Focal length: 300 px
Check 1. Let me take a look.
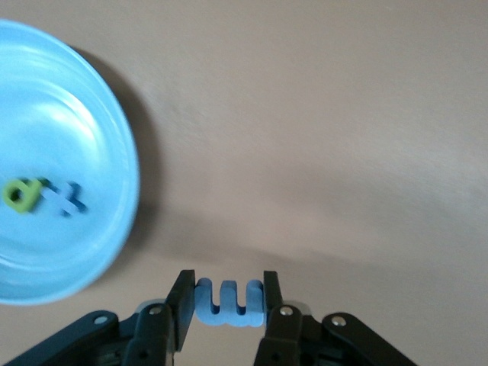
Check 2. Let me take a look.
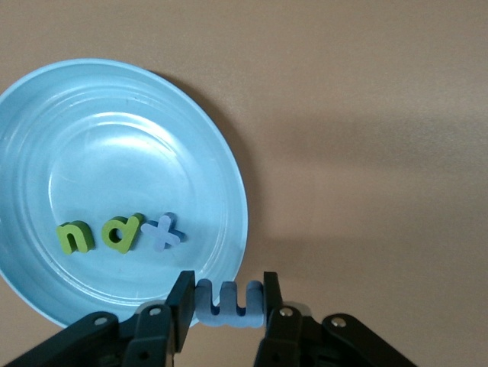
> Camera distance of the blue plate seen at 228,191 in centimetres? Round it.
20 cm
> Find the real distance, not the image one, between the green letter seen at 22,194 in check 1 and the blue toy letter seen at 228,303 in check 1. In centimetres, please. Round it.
19 cm
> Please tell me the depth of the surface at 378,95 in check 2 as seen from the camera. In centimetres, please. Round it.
19 cm
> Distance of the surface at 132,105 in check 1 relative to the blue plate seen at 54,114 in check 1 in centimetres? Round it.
6 cm
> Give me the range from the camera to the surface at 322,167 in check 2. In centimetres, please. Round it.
20 cm
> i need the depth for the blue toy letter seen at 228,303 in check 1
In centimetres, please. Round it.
15 cm
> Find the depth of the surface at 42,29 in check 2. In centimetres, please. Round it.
20 cm
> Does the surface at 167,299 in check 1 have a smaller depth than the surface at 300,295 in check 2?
Yes
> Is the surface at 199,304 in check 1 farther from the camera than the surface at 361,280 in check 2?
No
